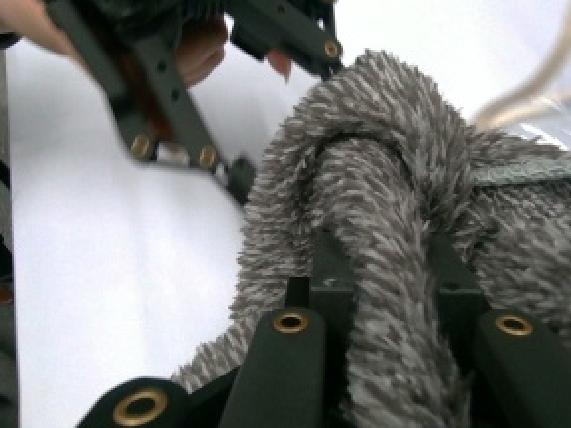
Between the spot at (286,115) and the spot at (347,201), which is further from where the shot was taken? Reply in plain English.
Looking at the spot at (347,201) and the spot at (286,115), the one further back is the spot at (286,115).
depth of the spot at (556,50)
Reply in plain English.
From the viewpoint of this photo, the spot at (556,50) is 31.6 cm away.
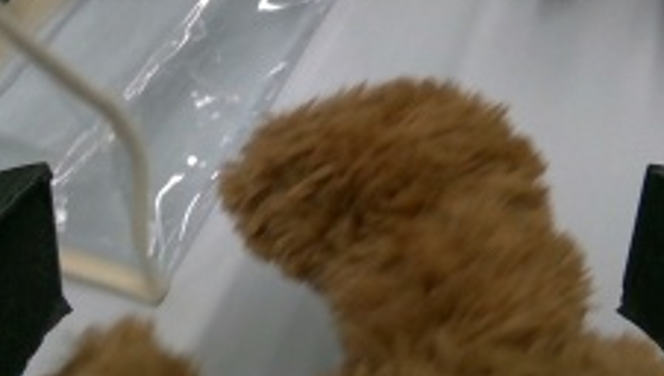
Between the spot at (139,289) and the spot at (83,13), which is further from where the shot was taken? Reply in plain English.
Looking at the spot at (83,13) and the spot at (139,289), the one further back is the spot at (83,13).
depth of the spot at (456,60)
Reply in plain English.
From the viewpoint of this photo, the spot at (456,60) is 36.1 cm away.
